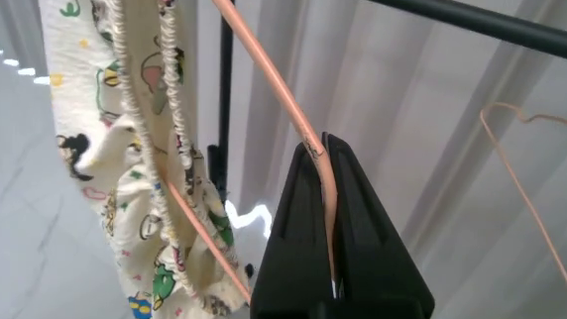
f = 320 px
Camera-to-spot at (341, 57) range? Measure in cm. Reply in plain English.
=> The spot at (341, 57) appears at a camera distance of 87 cm.
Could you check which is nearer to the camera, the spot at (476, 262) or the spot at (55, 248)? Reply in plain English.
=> Between the spot at (476, 262) and the spot at (55, 248), the one closer to the camera is the spot at (476, 262).
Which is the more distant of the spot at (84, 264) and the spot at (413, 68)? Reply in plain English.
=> Out of the spot at (84, 264) and the spot at (413, 68), the one further from the camera is the spot at (84, 264).
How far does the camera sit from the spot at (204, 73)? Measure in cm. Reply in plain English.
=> The distance between the lens and the spot at (204, 73) is 113 cm.
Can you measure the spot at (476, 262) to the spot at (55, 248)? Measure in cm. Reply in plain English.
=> The Euclidean distance from the spot at (476, 262) to the spot at (55, 248) measures 147 cm.
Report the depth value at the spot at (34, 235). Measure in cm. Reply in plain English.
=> Along the camera's viewing axis, the spot at (34, 235) is 127 cm out.
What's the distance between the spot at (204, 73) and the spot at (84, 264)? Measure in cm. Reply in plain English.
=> Between the spot at (204, 73) and the spot at (84, 264), the distance is 83 cm.
